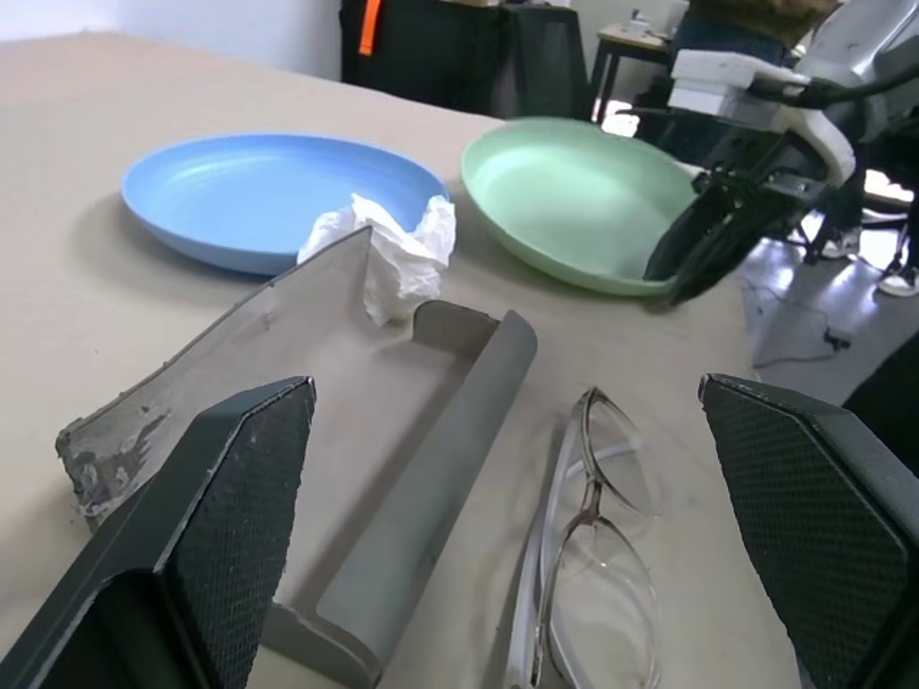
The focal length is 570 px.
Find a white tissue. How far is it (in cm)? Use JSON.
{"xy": [407, 264], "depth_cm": 27.3}
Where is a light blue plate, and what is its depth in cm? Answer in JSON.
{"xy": [218, 194], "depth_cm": 37.3}
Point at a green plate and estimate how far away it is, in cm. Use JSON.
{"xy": [579, 200], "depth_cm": 43.0}
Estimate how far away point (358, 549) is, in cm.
16.0
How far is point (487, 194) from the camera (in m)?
0.401
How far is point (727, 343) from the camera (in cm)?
30.4
